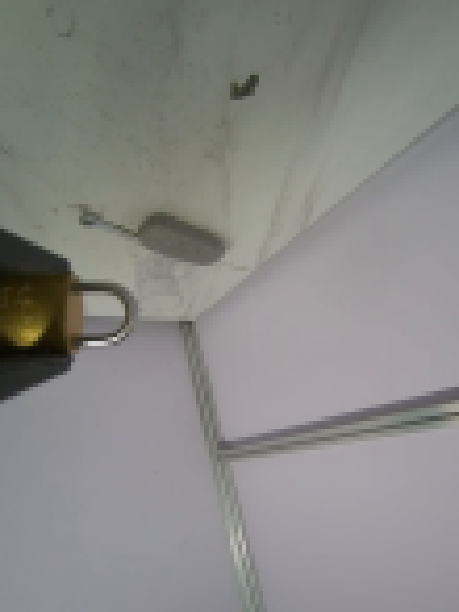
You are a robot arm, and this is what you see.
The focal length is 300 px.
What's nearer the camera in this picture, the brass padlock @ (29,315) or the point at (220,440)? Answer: the brass padlock @ (29,315)
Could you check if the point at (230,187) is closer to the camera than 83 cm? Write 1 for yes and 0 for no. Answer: 1
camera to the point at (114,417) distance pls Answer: approximately 72.2 cm
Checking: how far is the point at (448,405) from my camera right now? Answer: approximately 42.1 cm
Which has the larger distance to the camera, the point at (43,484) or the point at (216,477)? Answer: the point at (216,477)
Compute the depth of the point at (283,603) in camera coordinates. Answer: approximately 62.1 cm
